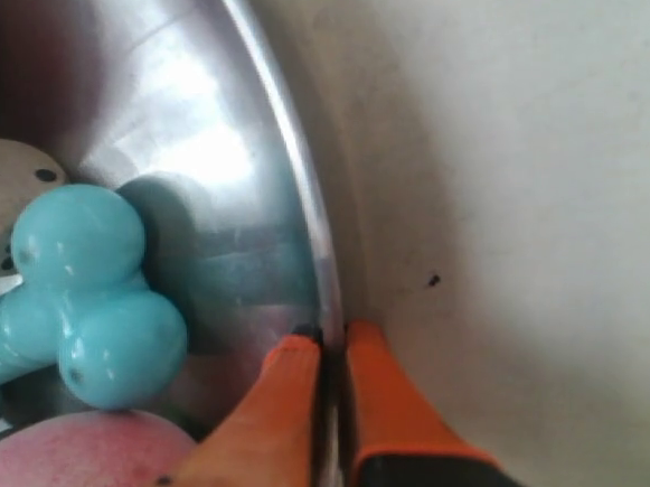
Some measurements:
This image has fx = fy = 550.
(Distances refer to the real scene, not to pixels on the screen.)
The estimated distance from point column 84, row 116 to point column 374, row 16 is 3.0 in.
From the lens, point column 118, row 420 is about 4.8 in away.
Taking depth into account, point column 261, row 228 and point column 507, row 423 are 2.8 in apart.
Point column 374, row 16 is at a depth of 4.7 in.
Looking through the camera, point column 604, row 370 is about 4.5 in away.
